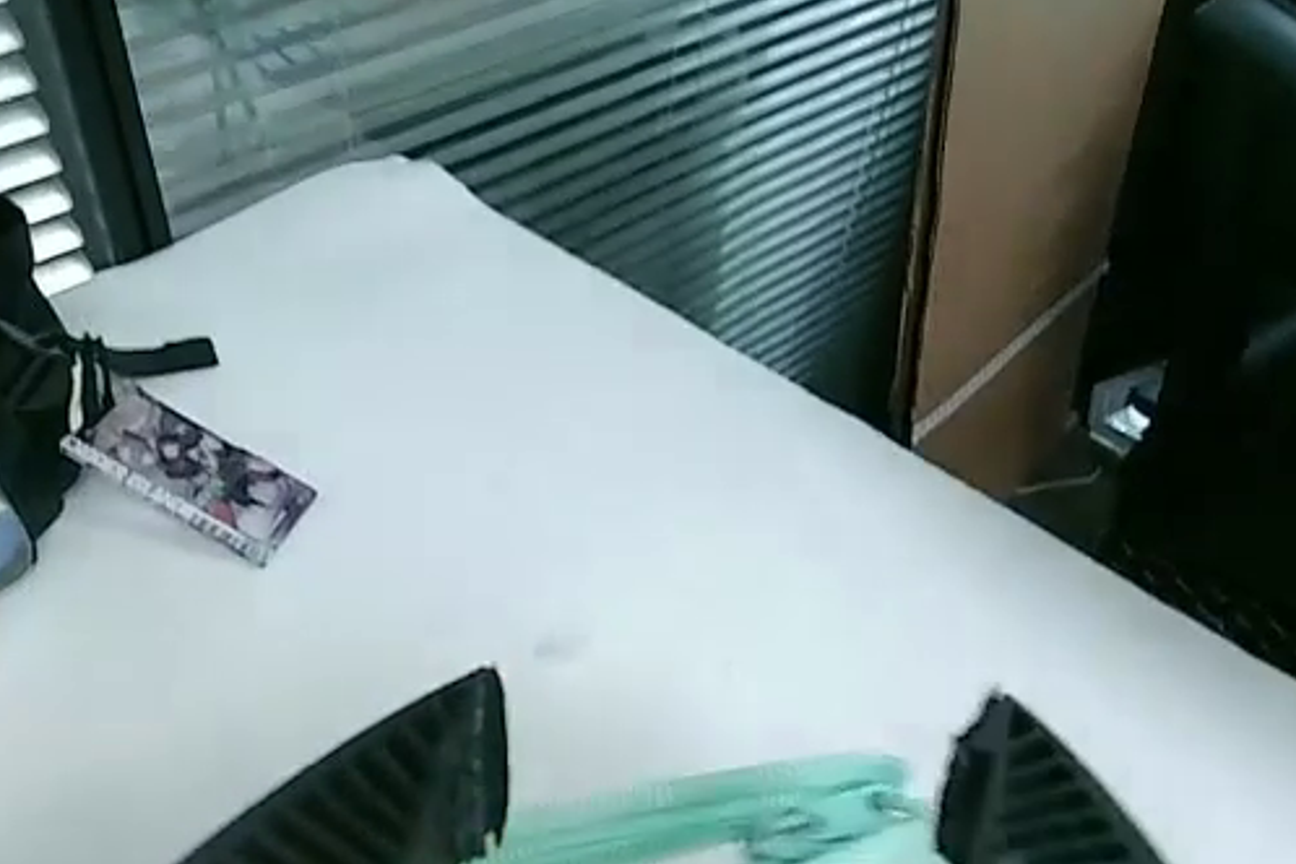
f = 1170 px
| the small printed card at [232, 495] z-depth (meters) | 0.506 |
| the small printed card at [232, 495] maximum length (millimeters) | 93 |
